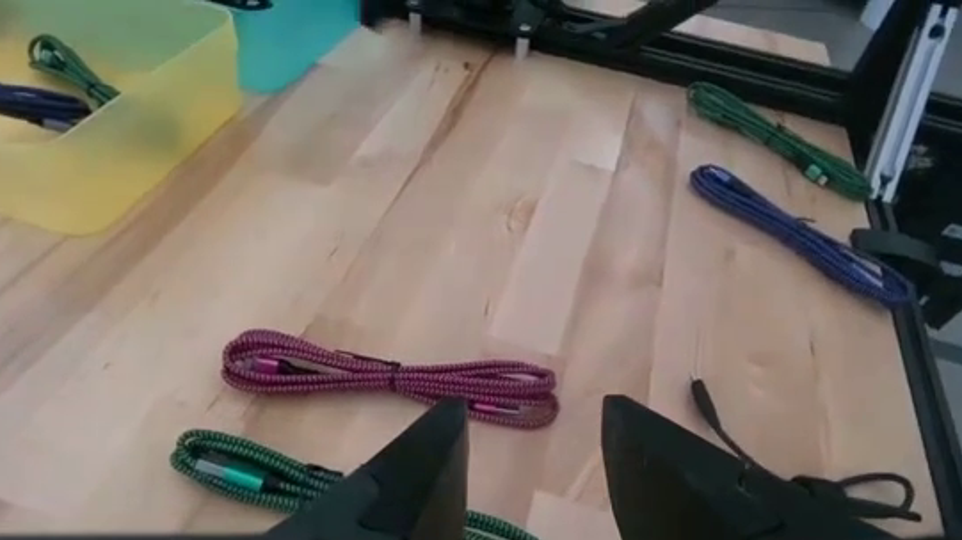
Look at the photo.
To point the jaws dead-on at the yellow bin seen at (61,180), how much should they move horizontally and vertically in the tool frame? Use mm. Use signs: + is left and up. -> [+237, +25]
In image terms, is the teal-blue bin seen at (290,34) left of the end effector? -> Yes.
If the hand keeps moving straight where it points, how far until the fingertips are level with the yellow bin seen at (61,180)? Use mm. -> 214
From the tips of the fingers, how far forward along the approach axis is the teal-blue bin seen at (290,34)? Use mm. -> 397
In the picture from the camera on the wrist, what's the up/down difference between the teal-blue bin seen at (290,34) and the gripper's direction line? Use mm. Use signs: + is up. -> +116
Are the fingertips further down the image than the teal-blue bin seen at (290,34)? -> Yes.
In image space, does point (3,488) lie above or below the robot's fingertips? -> Below.
